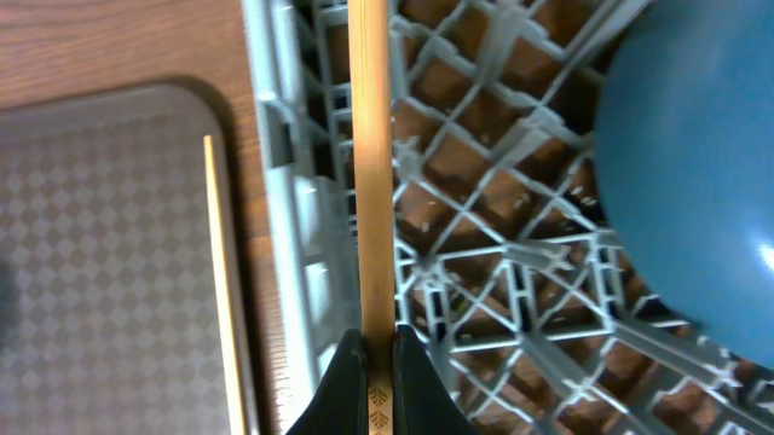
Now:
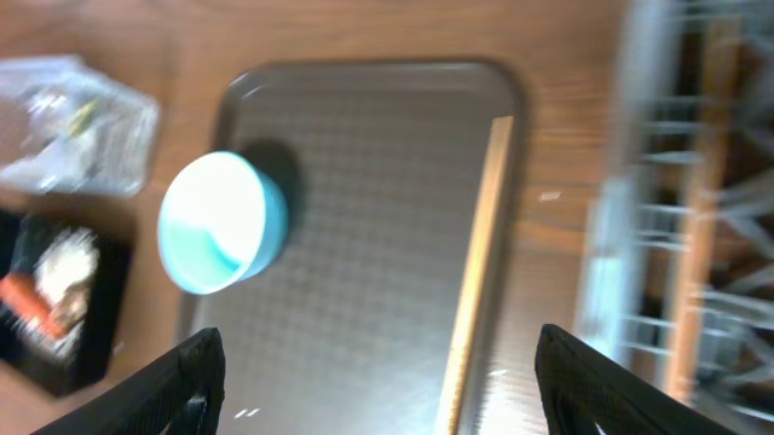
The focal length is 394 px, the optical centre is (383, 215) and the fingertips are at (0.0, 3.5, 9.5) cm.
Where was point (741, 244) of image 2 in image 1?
[432, 203]
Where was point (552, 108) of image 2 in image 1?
[251, 115]
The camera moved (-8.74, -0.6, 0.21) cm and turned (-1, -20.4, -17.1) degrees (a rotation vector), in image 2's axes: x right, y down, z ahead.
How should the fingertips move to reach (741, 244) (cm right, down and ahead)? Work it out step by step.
Match in image 1: (432, 203)
Lens distortion: small
With the camera's turn undone = (432, 203) rotated by (1, 20.4, 17.1) degrees = (588, 234)
Parallax in x = 588 − 741 = -153 px
Pixels from centre = 588 − 383 = 205 px
Depth = (focal length × move right − pixels from centre × move ahead) ÷ parallax = (394 × (-8.74) − 205 × 0.21) ÷ (-153) = (-3443.56 − 43.05) ÷ (-153) = -3486.61 ÷ (-153) = 22.8 cm
Right of the camera ≈ 21.0 cm
Down from the camera ≈ 1.7 cm
From the fingertips = (right, down, depth) − fingertips = (21.0, 1.7, 22.8) − (0.0, 3.5, 9.5) = (21.0, -1.8, 13.3) cm
Between the fingers? no
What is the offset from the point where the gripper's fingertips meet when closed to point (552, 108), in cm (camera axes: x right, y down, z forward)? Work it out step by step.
Match in image 1: (251, 115)
Lens distortion: small
With the camera's turn undone = (251, 115) rotated by (1, 20.4, 17.1) degrees = (428, 99)
Parallax in x = 428 − 552 = -124 px
Pixels from centre = 428 − 383 = 45 px
Depth = (focal length × move right − pixels from centre × move ahead) ÷ parallax = (394 × (-8.74) − 45 × 0.21) ÷ (-124) = (-3443.56 − 9.45) ÷ (-124) = -3453.01 ÷ (-124) = 27.8 cm
Right of the camera ≈ 12.0 cm
Down from the camera ≈ -7.7 cm
From the fingertips = (right, down, depth) − fingertips = (12.0, -7.7, 27.8) − (0.0, 3.5, 9.5) = (12.0, -11.2, 18.3) cm
Between the fingers? no
